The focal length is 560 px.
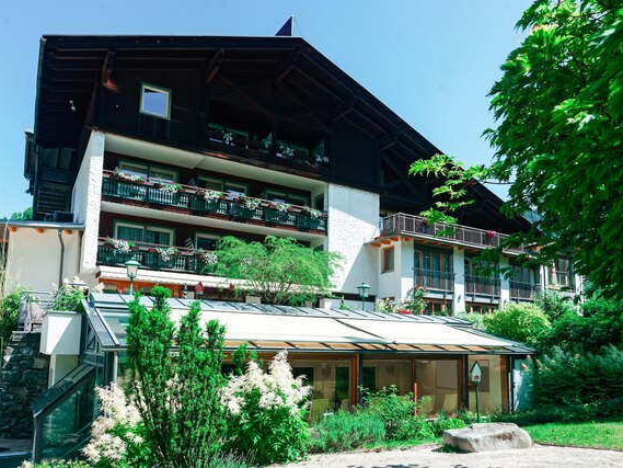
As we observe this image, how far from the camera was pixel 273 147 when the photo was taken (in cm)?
2778

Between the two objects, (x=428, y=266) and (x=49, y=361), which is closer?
(x=49, y=361)

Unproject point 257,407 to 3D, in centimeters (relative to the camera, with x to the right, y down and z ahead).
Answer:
(-93, 301, 980)

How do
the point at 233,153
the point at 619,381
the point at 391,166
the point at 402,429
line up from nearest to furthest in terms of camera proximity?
1. the point at 402,429
2. the point at 619,381
3. the point at 233,153
4. the point at 391,166

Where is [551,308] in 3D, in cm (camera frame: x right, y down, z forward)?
(1126, 350, 2667)

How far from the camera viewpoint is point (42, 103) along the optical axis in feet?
82.1

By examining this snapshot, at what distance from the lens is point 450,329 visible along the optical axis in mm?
19771

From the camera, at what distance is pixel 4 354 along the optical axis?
18.6 m

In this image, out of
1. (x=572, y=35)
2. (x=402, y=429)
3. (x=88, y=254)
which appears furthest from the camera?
(x=88, y=254)

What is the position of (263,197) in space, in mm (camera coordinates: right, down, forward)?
(-2465, -1848, 28807)

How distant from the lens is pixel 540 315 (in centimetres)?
2319

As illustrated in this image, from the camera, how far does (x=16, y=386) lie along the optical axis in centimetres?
1837

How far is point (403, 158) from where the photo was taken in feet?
109

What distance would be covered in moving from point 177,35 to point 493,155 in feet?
61.9

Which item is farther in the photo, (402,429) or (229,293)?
(229,293)

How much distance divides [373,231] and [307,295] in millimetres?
9156

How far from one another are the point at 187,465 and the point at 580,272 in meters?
6.15

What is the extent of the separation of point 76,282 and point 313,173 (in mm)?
13979

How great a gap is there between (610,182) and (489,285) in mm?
28892

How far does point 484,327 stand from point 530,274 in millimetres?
13064

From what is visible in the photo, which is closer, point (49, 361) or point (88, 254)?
point (49, 361)

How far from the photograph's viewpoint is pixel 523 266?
8.57 metres

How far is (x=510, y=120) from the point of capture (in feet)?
26.6
